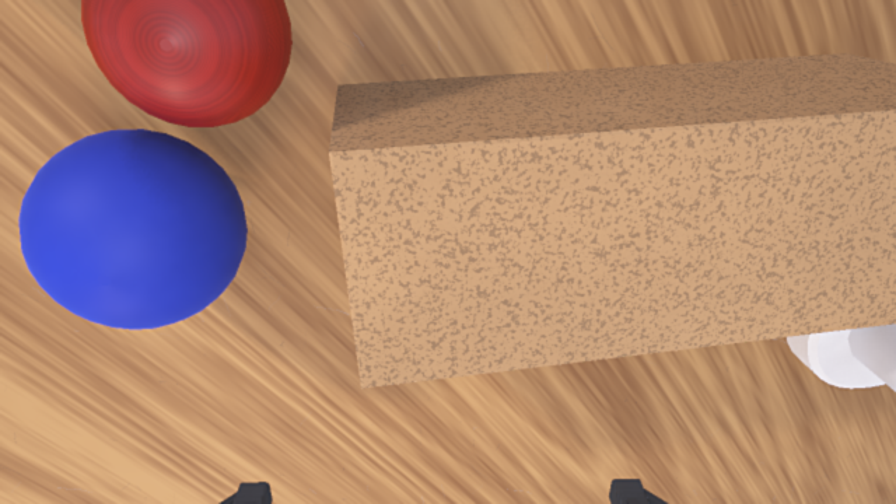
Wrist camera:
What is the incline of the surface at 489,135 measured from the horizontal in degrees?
Roughly 88 deg

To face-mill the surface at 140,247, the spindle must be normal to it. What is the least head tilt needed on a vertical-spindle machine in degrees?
Roughly 23 deg

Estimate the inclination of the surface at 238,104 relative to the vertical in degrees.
Roughly 36 deg

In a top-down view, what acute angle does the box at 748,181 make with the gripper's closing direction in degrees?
Roughly 2 deg

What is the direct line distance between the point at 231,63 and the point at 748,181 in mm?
Roughly 147mm

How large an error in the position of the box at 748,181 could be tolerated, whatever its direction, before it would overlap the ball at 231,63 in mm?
Roughly 18mm

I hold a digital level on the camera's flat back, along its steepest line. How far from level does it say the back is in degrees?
Roughly 29 deg

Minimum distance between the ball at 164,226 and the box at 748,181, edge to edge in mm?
Roughly 36mm

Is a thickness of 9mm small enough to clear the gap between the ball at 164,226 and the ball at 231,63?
No

